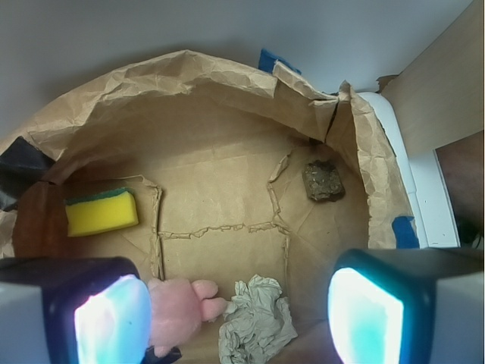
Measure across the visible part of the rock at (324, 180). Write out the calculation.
Actual span ≈ 2.7 cm
Edges: (306, 187), (339, 176)
Apparent span = √((339 − 306)² + (187 − 176)²) = 35 px
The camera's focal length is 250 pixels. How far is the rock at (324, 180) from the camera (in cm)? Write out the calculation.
Depth = focal length × actual span ÷ apparent span = 250 × 2.7 ÷ 35 = 19.3 cm
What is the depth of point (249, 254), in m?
0.213
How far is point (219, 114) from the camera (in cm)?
20.8
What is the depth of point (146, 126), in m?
0.205
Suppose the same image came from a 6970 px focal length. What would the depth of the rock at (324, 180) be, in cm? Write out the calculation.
Depth = focal length × actual span ÷ apparent span = 6970 × 2.7 ÷ 35 = 537.7 cm
